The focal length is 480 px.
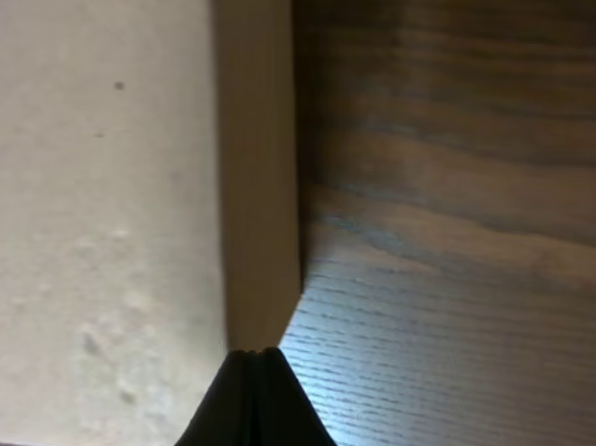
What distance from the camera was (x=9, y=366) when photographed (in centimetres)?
9.9

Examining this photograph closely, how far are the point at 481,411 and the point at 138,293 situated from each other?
16.1 centimetres

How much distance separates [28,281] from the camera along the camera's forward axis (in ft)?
0.312

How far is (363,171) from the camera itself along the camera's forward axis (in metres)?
0.188

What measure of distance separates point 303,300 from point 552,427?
10.8 centimetres

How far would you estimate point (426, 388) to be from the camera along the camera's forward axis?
0.201 meters

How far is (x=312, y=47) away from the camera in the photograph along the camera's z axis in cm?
18.3

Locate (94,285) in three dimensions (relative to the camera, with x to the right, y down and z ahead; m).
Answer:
(-0.041, 0.013, 0.094)

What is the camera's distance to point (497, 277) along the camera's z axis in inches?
7.40

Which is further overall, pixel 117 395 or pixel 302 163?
pixel 302 163

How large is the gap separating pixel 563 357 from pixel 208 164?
167 mm

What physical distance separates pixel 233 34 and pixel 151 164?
3.2 cm

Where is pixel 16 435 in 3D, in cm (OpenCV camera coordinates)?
(-6.4, 4.8, 10.4)

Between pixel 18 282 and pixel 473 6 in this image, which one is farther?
pixel 473 6

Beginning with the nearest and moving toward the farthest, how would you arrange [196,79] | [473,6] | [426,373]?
1. [196,79]
2. [473,6]
3. [426,373]

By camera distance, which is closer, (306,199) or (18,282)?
(18,282)

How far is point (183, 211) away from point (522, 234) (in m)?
0.141

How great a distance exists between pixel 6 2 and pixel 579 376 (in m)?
0.218

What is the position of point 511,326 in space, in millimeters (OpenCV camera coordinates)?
(82, 40, 190)

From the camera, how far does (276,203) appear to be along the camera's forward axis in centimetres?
14.6

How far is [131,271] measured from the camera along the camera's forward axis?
9.2 centimetres

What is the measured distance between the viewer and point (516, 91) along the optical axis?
0.175 m

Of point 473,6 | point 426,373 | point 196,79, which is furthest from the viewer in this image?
point 426,373
